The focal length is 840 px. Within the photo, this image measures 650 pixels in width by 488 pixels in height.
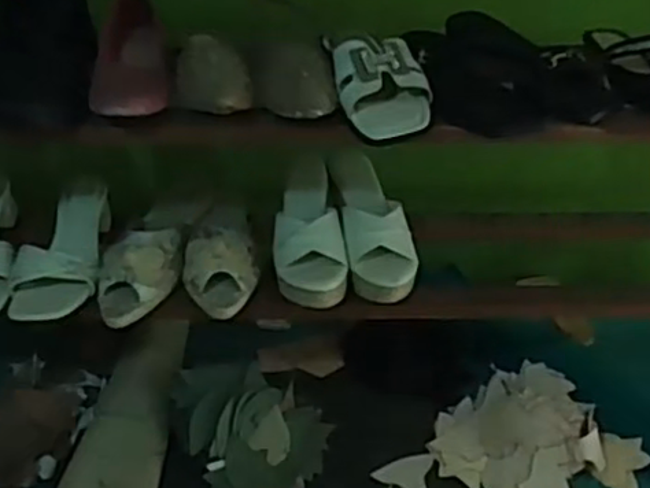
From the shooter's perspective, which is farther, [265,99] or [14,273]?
[14,273]

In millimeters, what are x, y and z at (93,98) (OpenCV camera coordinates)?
(-221, -139, 815)

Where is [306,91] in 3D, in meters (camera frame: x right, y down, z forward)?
(-0.018, -0.146, 0.816)

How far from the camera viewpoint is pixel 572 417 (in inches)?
41.67

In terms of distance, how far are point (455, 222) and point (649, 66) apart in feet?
1.56

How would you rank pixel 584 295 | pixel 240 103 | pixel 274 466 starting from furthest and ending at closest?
pixel 584 295
pixel 274 466
pixel 240 103

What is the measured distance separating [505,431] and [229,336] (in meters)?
0.42

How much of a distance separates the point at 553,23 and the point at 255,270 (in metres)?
0.53

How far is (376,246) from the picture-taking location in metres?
0.97

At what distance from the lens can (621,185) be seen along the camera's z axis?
4.092ft

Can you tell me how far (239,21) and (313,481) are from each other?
55.9 cm

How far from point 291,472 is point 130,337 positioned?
325 millimetres

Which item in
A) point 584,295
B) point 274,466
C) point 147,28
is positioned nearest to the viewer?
point 147,28

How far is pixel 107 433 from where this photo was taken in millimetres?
1032

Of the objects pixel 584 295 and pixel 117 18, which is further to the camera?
pixel 584 295

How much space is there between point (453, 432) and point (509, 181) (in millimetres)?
420

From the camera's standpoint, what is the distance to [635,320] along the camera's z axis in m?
1.26

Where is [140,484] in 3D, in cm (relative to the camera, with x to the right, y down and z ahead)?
(-22.7, 29.6, 101.6)

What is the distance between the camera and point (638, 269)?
4.155 feet

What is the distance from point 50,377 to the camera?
1.17 meters

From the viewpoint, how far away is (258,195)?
109.2 cm

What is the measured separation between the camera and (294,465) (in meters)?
1.05

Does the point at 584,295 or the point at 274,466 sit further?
the point at 584,295
